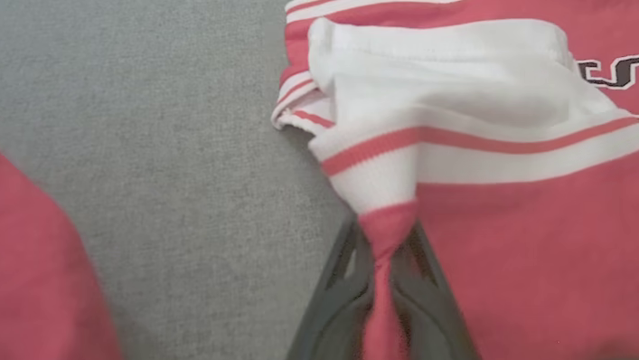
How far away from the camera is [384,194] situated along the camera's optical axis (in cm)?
9.3

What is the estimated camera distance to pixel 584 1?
24.0 cm

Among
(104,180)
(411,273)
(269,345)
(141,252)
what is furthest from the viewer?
(104,180)

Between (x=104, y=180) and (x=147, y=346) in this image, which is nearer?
(x=147, y=346)

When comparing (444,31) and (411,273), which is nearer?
(411,273)

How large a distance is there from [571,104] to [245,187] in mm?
131

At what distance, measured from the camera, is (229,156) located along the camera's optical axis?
194mm

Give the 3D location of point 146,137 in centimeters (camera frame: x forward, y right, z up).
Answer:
(20.5, -7.5, 1.8)

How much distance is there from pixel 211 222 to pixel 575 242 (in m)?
0.129

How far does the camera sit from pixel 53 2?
0.299 m

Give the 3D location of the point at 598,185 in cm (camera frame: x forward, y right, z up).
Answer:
(14.1, 9.6, -0.2)

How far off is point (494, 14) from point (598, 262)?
0.156 meters

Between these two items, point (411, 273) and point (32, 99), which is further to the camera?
point (32, 99)

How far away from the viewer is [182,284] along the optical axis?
16.1cm

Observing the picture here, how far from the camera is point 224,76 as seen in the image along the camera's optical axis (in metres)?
0.227

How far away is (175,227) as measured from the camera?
0.574ft

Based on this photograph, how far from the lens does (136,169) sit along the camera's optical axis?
194 mm

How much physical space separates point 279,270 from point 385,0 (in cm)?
15.8

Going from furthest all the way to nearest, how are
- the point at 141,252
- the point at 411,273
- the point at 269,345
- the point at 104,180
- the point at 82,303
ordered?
1. the point at 104,180
2. the point at 141,252
3. the point at 269,345
4. the point at 82,303
5. the point at 411,273

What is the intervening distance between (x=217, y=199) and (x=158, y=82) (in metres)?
0.083

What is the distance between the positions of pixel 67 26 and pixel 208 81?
0.366 ft

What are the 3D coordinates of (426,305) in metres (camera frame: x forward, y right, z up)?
(0.073, 0.018, -0.021)

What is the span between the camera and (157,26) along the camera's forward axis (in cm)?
26.3
